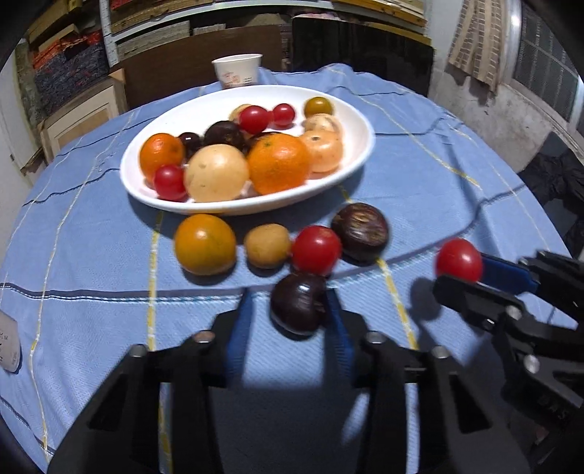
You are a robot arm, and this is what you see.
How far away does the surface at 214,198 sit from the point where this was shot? About 12.8 centimeters.
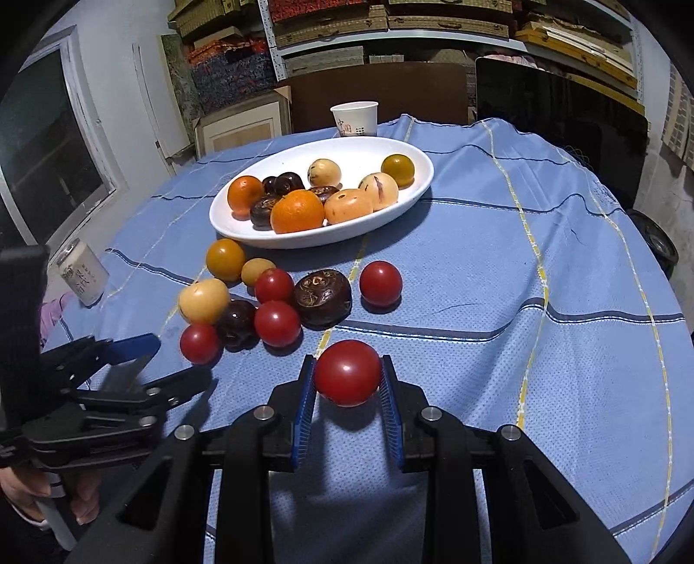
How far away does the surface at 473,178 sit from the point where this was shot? About 28.7 centimeters.
